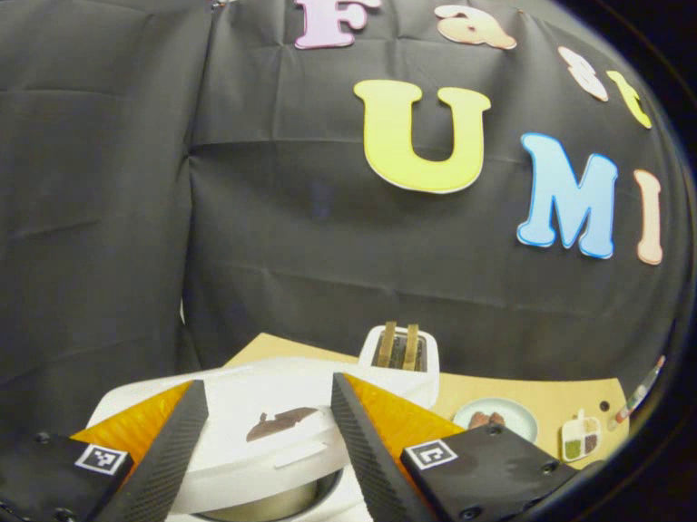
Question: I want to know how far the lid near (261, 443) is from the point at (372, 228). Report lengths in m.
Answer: roughly 0.629 meters

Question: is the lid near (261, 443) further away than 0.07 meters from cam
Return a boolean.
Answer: true

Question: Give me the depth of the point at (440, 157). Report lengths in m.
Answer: roughly 0.647 meters

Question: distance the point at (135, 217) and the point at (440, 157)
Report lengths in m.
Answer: roughly 0.827 meters

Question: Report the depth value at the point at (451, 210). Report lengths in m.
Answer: roughly 0.663 meters

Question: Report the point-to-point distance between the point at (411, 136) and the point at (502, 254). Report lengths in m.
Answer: roughly 0.386 meters

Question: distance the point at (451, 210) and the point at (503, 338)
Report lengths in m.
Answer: roughly 0.394 meters

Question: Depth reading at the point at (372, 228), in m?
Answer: roughly 0.703 meters

